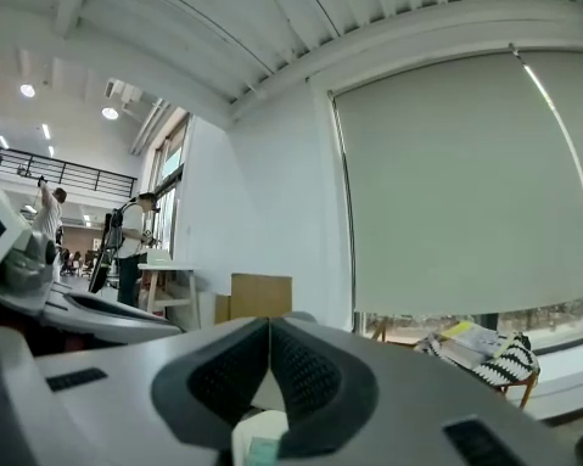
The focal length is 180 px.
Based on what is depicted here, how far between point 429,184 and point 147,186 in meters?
6.67

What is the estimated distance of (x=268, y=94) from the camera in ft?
5.09

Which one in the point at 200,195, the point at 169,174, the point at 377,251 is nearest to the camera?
the point at 377,251

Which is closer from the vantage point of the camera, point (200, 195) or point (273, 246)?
point (273, 246)

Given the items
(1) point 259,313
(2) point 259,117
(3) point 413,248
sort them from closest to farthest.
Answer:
(3) point 413,248, (1) point 259,313, (2) point 259,117

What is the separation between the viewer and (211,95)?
62.41 inches

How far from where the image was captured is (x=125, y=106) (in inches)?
140.29

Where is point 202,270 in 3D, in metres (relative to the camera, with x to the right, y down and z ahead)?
(-1.004, 0.437, 1.927)

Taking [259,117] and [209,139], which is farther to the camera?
[209,139]

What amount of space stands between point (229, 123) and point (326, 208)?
5.212 feet

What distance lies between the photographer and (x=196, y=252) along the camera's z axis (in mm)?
2052

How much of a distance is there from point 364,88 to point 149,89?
1947mm

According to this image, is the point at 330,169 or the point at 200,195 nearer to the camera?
the point at 330,169

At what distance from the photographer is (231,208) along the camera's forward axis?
1.75m

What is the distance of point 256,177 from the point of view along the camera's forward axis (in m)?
1.61

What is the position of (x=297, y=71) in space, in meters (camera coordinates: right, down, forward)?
(0.090, -1.448, 1.339)

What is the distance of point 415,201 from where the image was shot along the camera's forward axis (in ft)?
3.51

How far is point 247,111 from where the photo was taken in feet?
5.78

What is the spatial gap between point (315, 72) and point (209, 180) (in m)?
1.63

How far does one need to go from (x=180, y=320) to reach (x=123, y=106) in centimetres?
633.6

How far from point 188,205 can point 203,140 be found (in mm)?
983

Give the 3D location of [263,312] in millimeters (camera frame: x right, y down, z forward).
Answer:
(-208, 615, 1352)

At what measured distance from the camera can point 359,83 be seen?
50.84 inches
